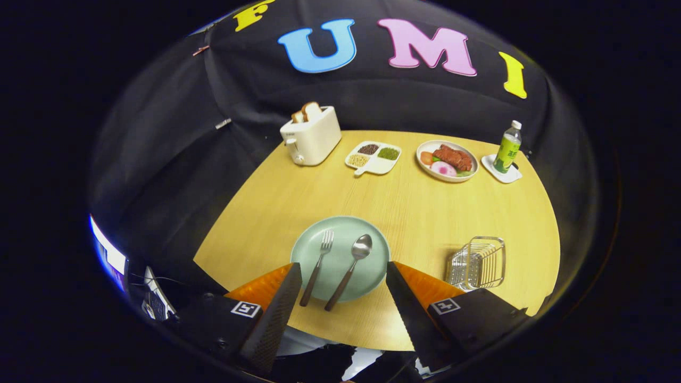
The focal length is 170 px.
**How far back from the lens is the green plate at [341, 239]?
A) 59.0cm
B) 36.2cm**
B)

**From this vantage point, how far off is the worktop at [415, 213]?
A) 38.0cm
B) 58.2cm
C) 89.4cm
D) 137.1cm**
A)

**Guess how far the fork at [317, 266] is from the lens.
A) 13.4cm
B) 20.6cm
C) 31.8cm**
C)

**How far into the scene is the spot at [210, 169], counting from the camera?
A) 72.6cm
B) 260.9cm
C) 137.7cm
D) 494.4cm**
A)

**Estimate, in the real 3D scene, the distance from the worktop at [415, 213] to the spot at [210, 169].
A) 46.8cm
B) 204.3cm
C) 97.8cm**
C)

